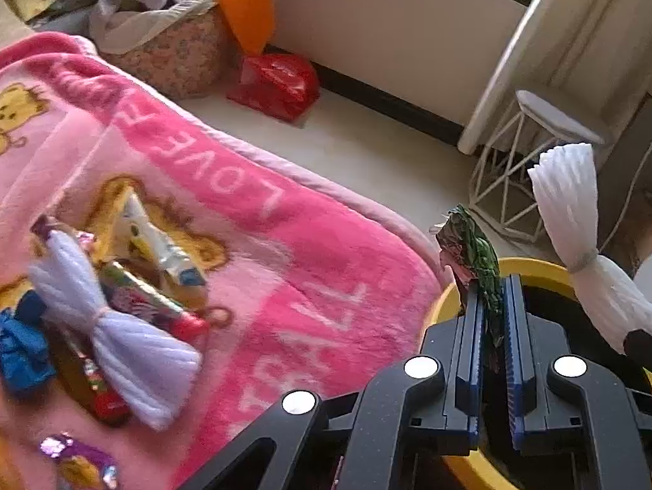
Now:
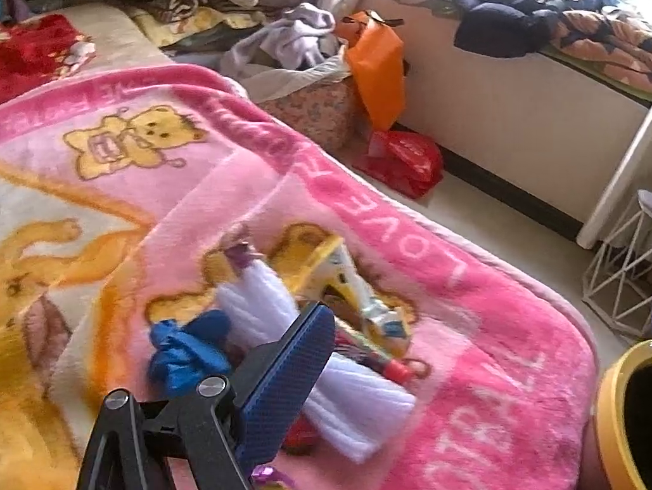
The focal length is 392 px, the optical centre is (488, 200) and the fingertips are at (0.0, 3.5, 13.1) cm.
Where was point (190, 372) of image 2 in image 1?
[17, 358]
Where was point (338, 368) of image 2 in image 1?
[129, 331]
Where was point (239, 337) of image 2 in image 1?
[52, 314]
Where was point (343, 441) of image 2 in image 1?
[140, 409]
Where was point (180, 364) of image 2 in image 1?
[9, 352]
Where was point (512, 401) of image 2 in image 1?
[323, 344]
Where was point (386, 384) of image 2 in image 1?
[171, 342]
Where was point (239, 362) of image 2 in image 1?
[55, 338]
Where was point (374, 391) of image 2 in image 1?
[161, 352]
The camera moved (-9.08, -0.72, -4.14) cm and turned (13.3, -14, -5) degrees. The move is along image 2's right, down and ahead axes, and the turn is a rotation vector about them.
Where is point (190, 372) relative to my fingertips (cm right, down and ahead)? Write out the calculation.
In image 1: (17, 358)
Lens distortion: too large to triangulate
Depth: about 16.2 cm
Right of the camera: about -17.4 cm
Down from the camera: about 10.1 cm
From the fingertips = (right, down, depth) - fingertips = (-17.4, 10.1, 16.2) - (0.0, 3.5, 13.1) = (-17.4, 6.6, 3.1) cm
Between the fingers? no
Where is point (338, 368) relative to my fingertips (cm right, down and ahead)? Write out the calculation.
In image 1: (129, 331)
Lens distortion: too large to triangulate
Depth: about 22.2 cm
Right of the camera: about -9.7 cm
Down from the camera: about 10.8 cm
From the fingertips = (right, down, depth) - fingertips = (-9.7, 10.8, 22.2) - (0.0, 3.5, 13.1) = (-9.7, 7.3, 9.1) cm
Between the fingers? no
